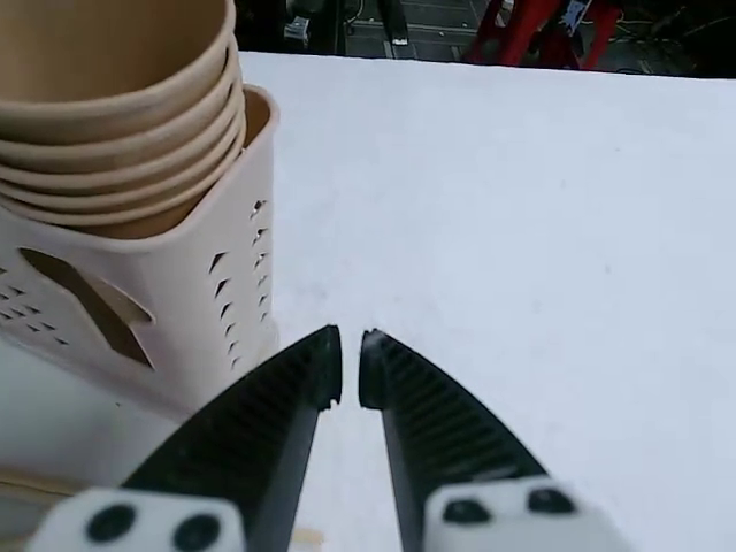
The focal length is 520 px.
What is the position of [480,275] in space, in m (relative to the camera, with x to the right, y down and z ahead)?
(0.066, -0.001, 0.338)

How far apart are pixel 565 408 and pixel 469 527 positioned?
24.0 cm

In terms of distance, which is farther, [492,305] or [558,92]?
[558,92]

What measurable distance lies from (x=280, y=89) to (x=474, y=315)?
243 mm

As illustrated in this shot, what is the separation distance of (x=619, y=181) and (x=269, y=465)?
0.395 meters

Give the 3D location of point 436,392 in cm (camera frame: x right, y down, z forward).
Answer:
(1.2, 2.5, 11.1)

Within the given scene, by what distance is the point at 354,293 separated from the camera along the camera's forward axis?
1.042 ft

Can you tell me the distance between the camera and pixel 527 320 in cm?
32.3

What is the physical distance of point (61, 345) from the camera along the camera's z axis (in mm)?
241

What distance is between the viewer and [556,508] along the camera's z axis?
0.252 feet

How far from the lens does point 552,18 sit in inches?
50.49

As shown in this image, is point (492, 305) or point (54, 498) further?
point (492, 305)

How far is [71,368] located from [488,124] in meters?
0.340

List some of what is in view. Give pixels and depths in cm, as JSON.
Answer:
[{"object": "paper cups", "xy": [116, 128], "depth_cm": 11.5}, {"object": "basket", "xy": [174, 316], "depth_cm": 16.7}]

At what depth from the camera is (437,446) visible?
94mm

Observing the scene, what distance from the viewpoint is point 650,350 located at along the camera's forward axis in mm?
322

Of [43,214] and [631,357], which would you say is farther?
[631,357]

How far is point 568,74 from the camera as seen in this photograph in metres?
0.483
